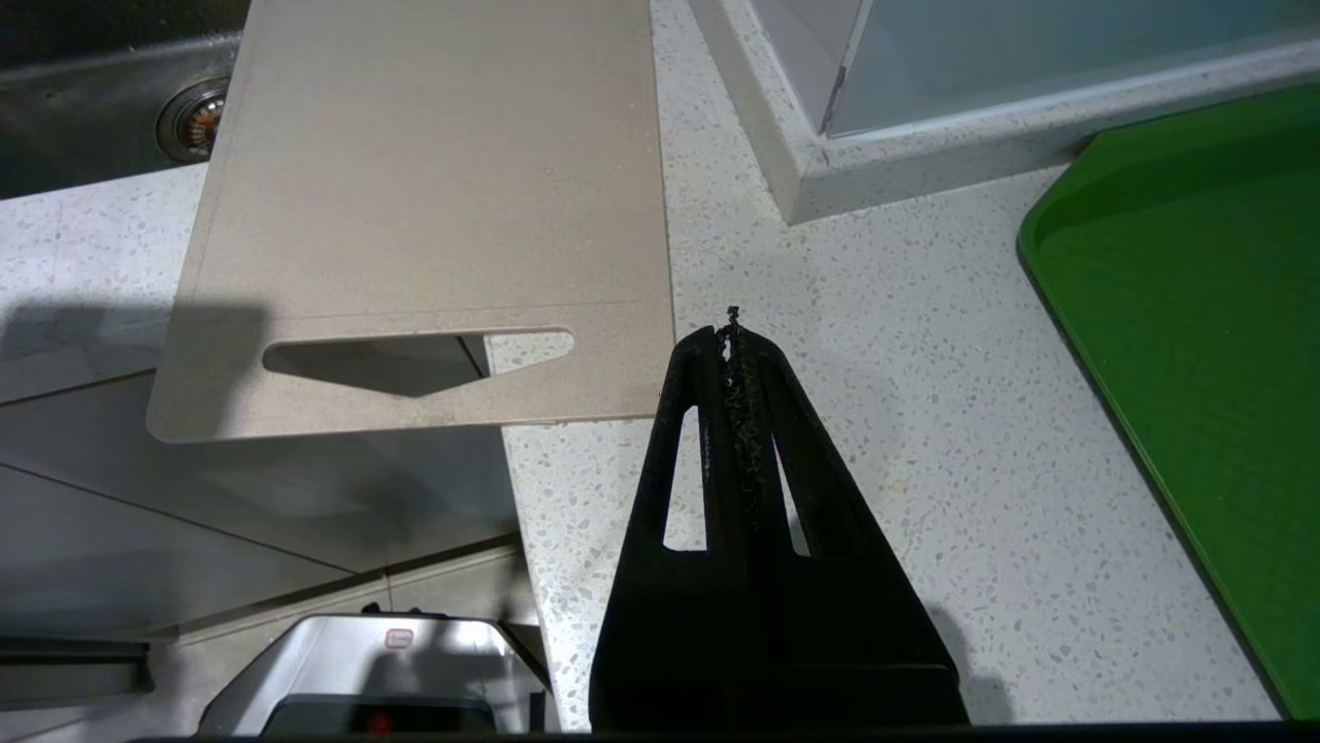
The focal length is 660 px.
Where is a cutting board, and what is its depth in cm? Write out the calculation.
Pixel: (433, 194)
Edges: (196, 220), (664, 220)
Apparent size = 664 - 196 = 468 px
Actual size ~ 25.0 cm
Distance = focal length * actual size / apparent size = 660 * 25.0 / 468 = 35.3 cm
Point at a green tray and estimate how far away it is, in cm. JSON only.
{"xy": [1170, 233], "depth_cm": 35.2}
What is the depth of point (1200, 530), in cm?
28.5
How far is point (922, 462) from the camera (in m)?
0.301
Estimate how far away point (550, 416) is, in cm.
30.4
